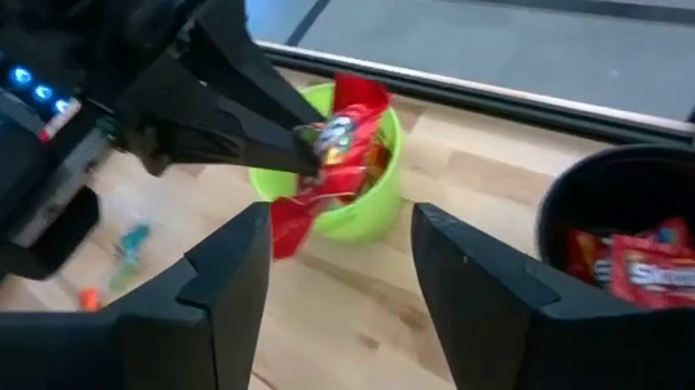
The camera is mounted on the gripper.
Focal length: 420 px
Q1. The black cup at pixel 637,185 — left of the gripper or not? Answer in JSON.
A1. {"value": false}

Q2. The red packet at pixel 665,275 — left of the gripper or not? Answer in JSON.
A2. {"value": false}

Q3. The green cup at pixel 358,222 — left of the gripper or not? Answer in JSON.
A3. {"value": false}

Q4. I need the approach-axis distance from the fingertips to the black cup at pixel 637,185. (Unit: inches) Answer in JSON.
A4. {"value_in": 7.7}

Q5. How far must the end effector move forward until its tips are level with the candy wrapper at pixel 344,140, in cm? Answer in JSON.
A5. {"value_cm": 3.6}

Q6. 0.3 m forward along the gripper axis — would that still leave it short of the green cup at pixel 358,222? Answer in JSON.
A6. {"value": false}

